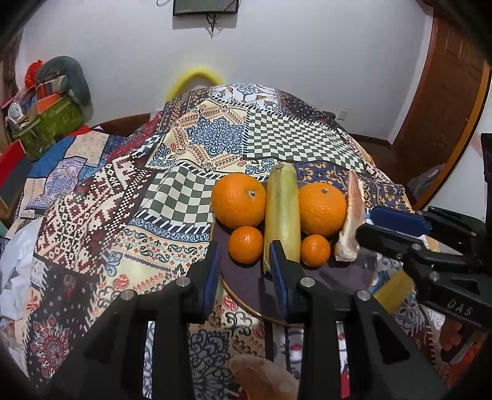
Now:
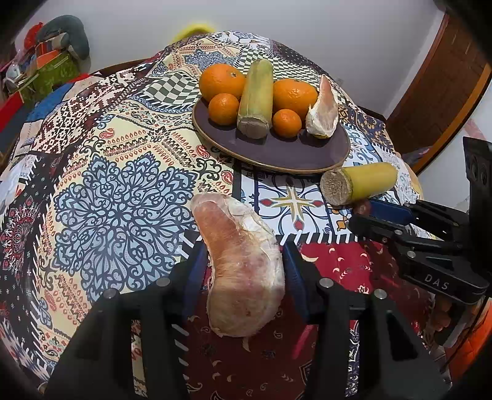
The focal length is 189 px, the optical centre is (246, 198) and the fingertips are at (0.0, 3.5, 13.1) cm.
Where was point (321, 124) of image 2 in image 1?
[350, 249]
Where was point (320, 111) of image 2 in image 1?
[350, 233]
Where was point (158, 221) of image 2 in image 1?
[202, 379]
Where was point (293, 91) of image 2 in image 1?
[321, 209]
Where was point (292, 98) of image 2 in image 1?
[321, 221]
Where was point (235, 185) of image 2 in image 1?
[267, 340]
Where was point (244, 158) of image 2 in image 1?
[275, 321]
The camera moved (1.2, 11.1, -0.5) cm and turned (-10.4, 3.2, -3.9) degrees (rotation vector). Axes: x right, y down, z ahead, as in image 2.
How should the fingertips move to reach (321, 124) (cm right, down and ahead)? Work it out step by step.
Match in image 1: (350, 249)
Lens distortion: too large to triangulate
Depth by eye ~ 19.1 cm
Right of the camera ~ 8.5 cm
Down from the camera ~ -8.4 cm
From the fingertips = (right, down, depth) - fingertips = (8.5, -8.4, 19.1) - (0.0, 3.5, 13.1) = (8.5, -11.9, 6.0) cm
Between the fingers? no
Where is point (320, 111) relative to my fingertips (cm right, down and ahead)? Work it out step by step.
Match in image 1: (350, 233)
Lens distortion: too large to triangulate
Depth by eye ~ 18.8 cm
Right of the camera ~ 8.4 cm
Down from the camera ~ -10.0 cm
From the fingertips = (right, down, depth) - fingertips = (8.4, -10.0, 18.8) - (0.0, 3.5, 13.1) = (8.4, -13.5, 5.7) cm
Between the fingers? no
